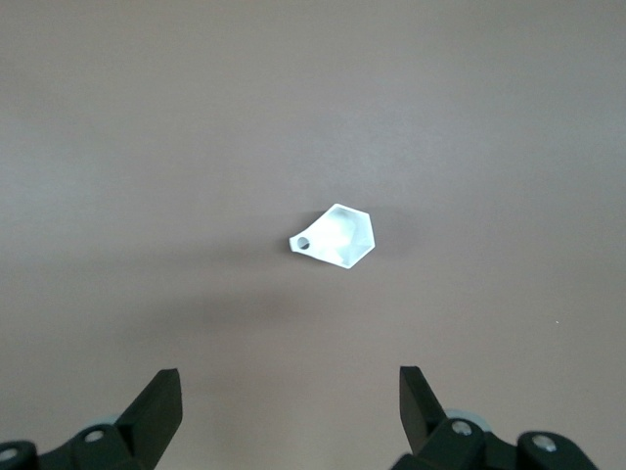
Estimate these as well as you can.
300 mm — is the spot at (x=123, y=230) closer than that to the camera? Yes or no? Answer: no
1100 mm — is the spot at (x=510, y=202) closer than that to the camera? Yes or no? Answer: yes
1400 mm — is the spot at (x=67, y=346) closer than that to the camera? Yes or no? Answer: yes
